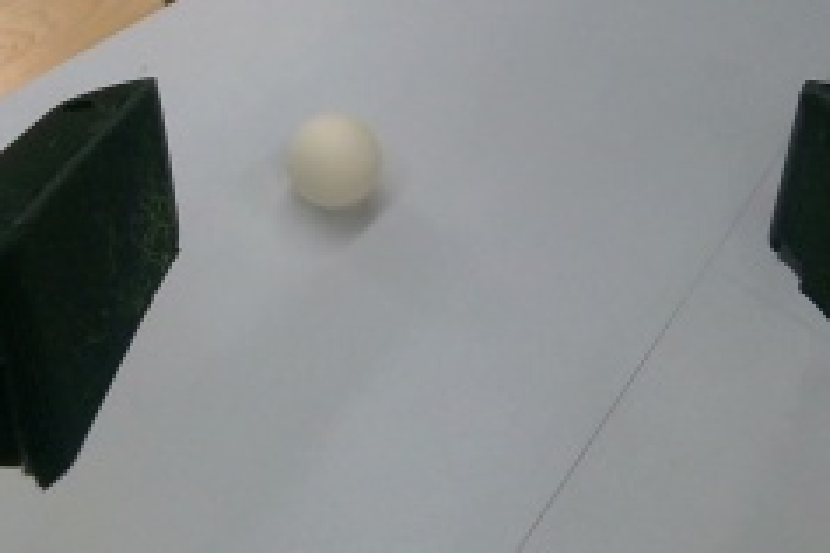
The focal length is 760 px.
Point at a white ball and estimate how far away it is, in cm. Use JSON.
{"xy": [337, 148], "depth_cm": 30.5}
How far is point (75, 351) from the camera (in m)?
0.077
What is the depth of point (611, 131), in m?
0.377
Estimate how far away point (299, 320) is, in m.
0.291
